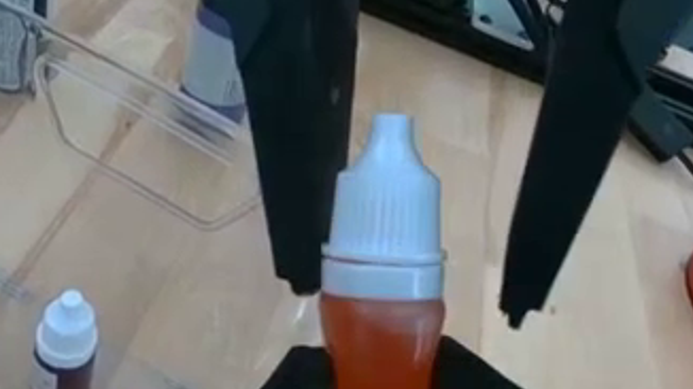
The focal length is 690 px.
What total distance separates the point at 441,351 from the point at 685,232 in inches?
14.84

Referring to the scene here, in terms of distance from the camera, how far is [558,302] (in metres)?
0.336

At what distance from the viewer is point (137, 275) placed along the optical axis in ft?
0.862

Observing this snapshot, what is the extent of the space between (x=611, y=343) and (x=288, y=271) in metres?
0.273

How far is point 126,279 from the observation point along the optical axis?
10.21 inches

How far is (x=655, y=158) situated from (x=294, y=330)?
1.040ft

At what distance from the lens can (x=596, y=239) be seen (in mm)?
385

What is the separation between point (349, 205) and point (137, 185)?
0.730 ft

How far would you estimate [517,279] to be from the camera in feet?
0.297

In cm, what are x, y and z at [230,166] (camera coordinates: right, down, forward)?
(-5.6, -1.3, 32.8)

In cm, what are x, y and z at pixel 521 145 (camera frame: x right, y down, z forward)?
(10.7, -2.9, 43.0)

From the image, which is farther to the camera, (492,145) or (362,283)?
(492,145)

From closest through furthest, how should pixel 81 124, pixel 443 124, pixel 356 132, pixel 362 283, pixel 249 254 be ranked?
pixel 362 283 → pixel 249 254 → pixel 81 124 → pixel 356 132 → pixel 443 124

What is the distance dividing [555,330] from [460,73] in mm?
210

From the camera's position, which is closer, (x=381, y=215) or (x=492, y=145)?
(x=381, y=215)

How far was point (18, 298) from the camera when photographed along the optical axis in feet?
0.777

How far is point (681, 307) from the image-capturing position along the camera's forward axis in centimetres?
36.6

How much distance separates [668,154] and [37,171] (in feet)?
1.280

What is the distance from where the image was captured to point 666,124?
0.476 meters

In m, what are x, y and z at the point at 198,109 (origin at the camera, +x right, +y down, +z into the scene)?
(-0.074, -0.042, 0.339)

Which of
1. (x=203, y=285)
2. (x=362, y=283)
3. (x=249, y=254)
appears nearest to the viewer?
(x=362, y=283)

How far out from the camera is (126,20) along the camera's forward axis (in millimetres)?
386

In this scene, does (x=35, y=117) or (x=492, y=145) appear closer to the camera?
(x=35, y=117)
